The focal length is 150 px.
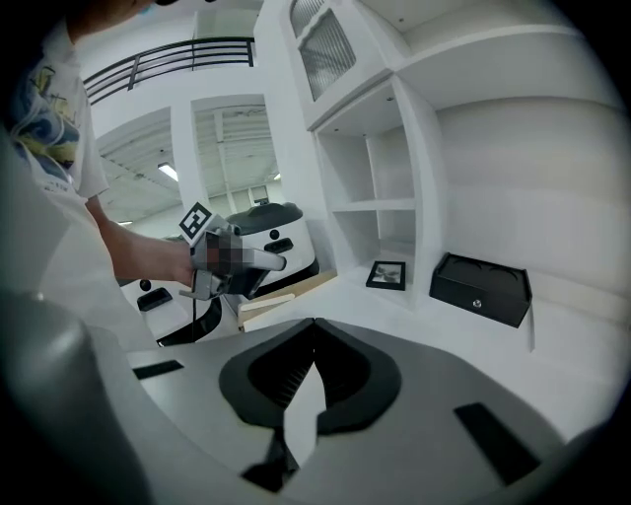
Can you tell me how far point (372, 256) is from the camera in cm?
59.1

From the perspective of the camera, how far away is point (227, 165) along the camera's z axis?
10.790 ft

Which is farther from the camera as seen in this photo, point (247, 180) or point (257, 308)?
point (247, 180)

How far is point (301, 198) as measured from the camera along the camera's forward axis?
1151mm

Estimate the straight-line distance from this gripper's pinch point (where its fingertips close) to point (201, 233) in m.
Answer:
0.194

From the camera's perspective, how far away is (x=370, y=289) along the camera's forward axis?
423 mm

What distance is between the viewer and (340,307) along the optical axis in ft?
1.271

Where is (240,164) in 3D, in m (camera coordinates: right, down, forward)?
(-2.086, -2.325, 3.461)

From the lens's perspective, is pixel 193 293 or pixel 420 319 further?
pixel 420 319

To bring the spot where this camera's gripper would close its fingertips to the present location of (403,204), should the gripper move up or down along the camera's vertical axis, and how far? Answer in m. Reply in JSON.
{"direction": "up", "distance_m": 0.143}

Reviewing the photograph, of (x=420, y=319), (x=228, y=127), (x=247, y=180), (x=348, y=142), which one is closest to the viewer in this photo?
(x=420, y=319)

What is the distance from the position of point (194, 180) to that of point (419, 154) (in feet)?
5.250

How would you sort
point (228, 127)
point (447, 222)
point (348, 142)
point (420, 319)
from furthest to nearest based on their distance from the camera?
point (228, 127)
point (348, 142)
point (447, 222)
point (420, 319)

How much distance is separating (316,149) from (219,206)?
17.280ft

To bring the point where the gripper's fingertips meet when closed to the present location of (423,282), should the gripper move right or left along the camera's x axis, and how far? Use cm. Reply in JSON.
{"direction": "right", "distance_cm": 24.6}

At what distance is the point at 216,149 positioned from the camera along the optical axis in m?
2.231

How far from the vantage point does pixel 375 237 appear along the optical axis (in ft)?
1.897

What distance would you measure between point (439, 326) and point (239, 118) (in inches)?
117.95

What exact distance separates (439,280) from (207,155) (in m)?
3.755

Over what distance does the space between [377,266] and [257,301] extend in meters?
0.509

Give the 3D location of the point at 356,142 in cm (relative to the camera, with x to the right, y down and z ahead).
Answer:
(13.5, -37.3, 44.5)

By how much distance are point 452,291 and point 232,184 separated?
5.102m

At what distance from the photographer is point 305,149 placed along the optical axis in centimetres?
87.3

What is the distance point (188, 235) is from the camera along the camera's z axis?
0.184m

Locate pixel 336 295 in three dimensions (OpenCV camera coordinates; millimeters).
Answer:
(58, 136, 437)

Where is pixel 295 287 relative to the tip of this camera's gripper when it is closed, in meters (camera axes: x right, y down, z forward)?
(-0.094, 0.119, 0.566)
